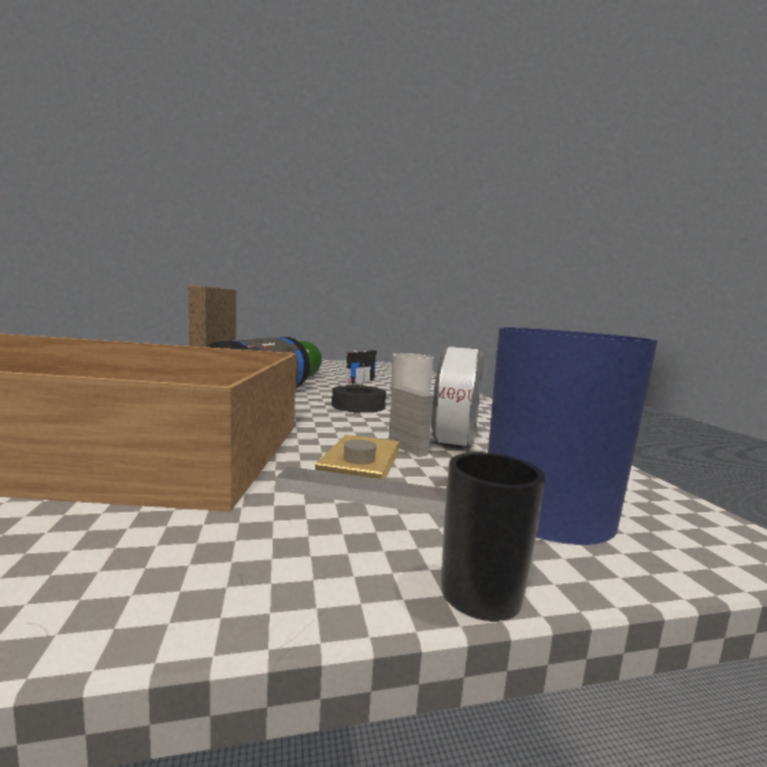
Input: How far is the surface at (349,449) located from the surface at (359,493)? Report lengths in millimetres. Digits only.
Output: 40
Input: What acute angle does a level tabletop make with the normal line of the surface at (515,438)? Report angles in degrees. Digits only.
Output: 1
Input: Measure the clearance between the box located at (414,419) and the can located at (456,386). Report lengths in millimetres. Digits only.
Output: 5
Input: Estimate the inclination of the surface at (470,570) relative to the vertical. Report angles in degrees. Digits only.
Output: 2
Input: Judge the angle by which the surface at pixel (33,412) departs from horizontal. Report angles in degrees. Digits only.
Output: 90
